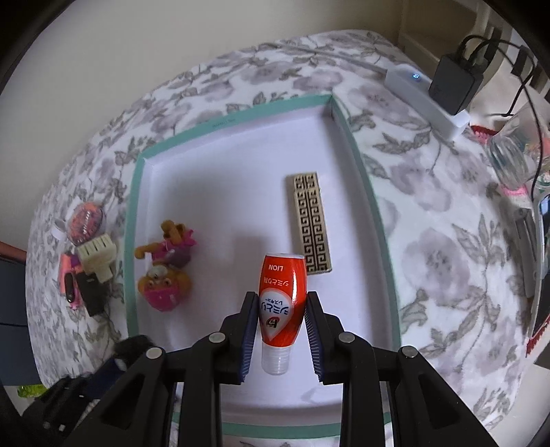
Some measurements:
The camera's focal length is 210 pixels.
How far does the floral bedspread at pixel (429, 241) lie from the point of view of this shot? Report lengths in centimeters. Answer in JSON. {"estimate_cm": 15.0}
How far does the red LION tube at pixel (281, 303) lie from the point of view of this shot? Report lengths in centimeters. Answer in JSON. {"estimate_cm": 10.6}
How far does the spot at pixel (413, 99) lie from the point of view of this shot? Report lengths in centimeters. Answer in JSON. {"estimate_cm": 16.9}
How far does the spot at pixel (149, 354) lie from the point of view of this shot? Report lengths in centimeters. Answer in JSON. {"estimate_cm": 6.1}
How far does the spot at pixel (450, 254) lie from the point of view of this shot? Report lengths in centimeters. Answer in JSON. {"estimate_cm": 14.3}
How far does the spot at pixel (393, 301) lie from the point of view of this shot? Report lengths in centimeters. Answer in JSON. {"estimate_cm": 12.4}
